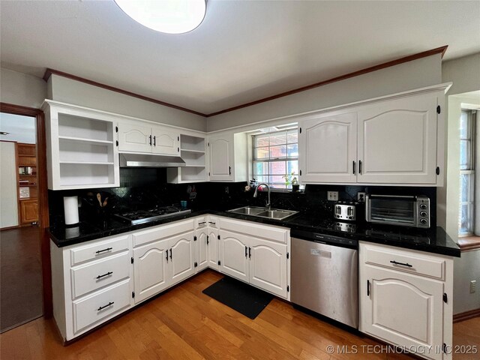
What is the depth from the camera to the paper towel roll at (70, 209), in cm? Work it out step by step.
Edges: (70, 196), (72, 225)
Physical size parallel to the image plane ≈ 29.8 cm
Size in pixels = sqrt((72 - 70)^2 + (225 - 196)^2) = 29 px
Focal length ≈ 190 px
Depth = focal length * physical size / size in pixels = 190 * 29.8 / 29 = 195.2 cm
